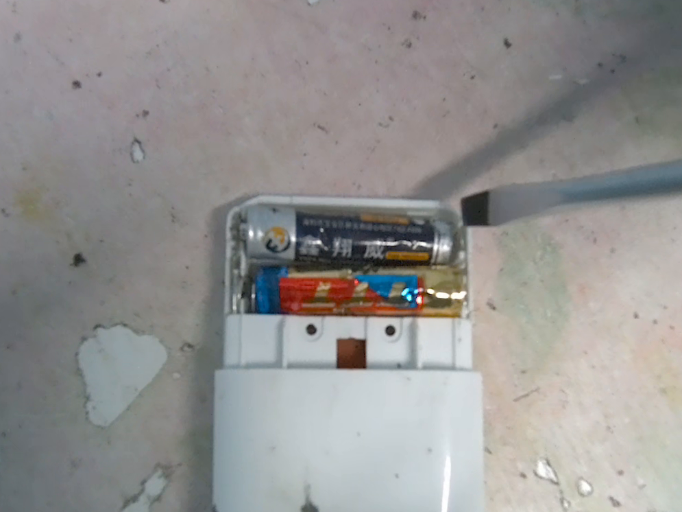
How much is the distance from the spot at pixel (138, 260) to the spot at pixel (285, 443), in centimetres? 5.3
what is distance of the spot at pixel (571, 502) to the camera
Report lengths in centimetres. 9.7
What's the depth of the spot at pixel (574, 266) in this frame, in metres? 0.113
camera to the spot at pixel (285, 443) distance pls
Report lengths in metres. 0.082
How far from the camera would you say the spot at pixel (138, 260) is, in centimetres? 10.7
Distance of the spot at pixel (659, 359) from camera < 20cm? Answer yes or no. yes
